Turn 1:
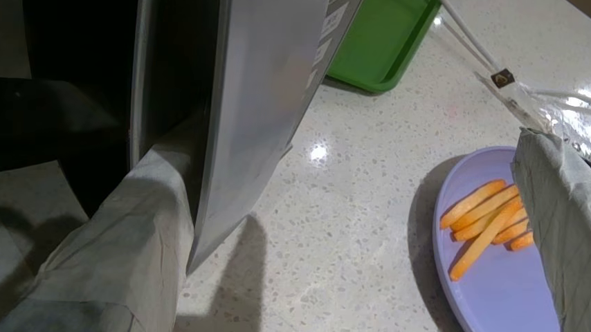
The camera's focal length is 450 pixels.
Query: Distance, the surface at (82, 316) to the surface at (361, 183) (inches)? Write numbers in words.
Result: Ten inches.
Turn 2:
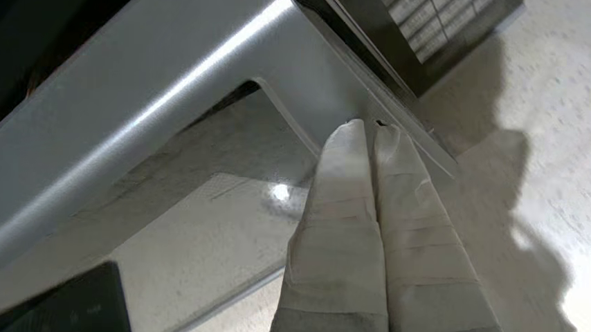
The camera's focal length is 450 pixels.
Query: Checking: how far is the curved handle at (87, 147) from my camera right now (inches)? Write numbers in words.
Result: Five inches.
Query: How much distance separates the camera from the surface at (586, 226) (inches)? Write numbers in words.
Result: Eleven inches.
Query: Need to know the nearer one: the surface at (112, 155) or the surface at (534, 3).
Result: The surface at (112, 155).
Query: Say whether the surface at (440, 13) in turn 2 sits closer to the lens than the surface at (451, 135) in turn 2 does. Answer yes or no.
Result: Yes.
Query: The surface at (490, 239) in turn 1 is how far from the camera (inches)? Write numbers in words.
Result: Twelve inches.
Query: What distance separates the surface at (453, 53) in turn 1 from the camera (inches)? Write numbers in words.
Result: Sixteen inches.
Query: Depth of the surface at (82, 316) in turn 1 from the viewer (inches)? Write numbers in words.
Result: Three inches.
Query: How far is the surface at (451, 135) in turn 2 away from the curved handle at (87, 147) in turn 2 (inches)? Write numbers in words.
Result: Eleven inches.
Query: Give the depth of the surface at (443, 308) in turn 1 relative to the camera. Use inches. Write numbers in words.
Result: Eleven inches.
